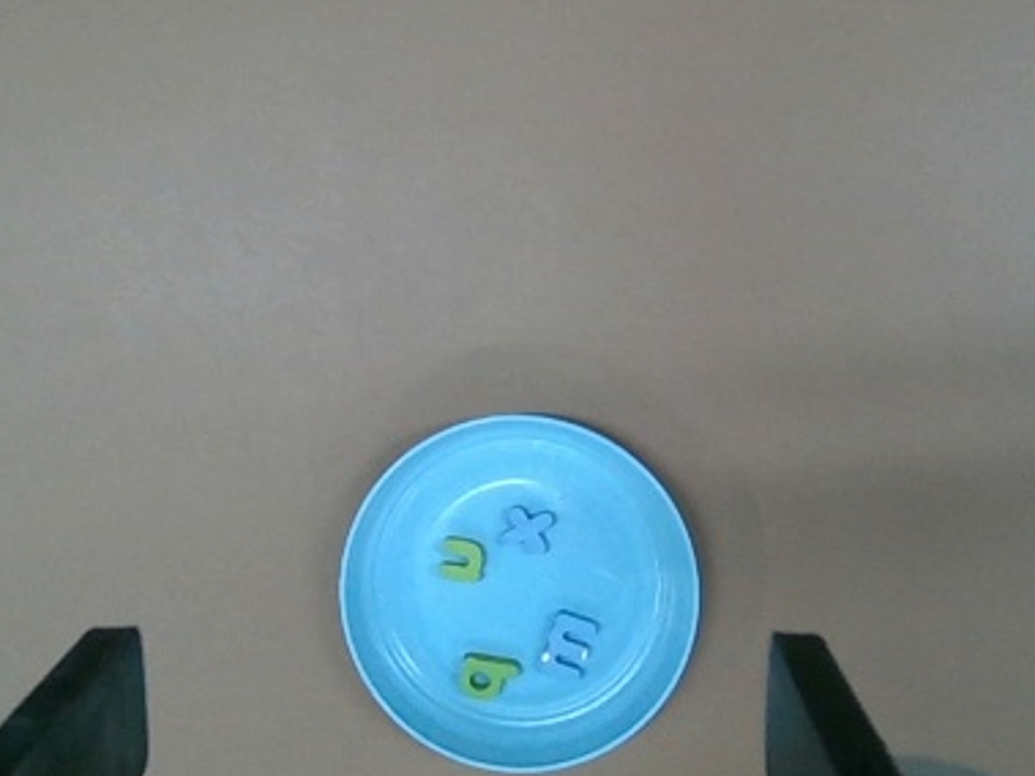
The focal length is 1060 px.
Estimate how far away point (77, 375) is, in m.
0.625
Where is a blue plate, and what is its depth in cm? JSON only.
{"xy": [391, 624], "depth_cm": 60.5}
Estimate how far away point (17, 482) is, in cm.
62.7
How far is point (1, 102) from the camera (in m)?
0.628
